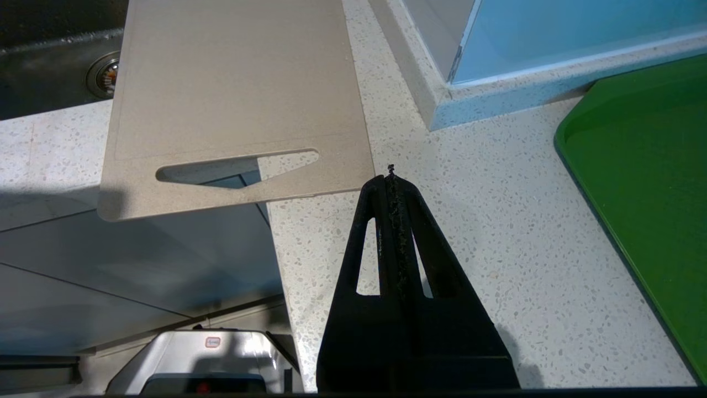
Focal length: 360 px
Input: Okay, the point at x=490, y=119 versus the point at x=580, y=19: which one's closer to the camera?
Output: point at x=580, y=19
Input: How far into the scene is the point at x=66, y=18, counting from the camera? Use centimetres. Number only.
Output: 64.0
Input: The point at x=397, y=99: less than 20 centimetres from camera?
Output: No
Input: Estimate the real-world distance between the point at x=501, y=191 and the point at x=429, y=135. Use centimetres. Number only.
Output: 8.7
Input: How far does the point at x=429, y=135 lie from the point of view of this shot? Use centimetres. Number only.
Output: 35.4
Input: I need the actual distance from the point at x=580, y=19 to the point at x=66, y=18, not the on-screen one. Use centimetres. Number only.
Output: 80.8
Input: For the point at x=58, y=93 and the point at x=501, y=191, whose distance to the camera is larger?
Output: point at x=58, y=93
